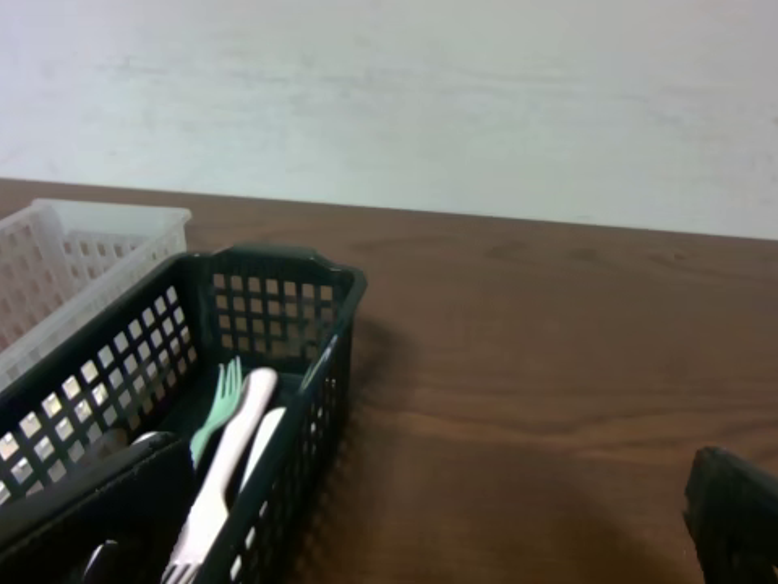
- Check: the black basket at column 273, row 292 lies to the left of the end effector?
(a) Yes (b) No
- (a)
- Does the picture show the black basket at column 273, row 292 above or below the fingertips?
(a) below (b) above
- (b)
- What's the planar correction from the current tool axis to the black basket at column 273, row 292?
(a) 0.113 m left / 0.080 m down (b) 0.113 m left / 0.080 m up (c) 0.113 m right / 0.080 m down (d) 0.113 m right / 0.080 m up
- (a)
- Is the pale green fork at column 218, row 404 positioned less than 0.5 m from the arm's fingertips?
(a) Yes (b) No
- (a)
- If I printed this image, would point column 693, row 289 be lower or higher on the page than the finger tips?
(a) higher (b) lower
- (a)
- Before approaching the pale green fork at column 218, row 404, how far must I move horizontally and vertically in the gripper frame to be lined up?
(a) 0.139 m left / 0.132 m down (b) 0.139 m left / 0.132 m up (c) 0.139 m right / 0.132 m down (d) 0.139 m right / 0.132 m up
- (a)
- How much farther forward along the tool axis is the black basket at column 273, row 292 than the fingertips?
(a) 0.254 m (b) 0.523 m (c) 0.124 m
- (a)
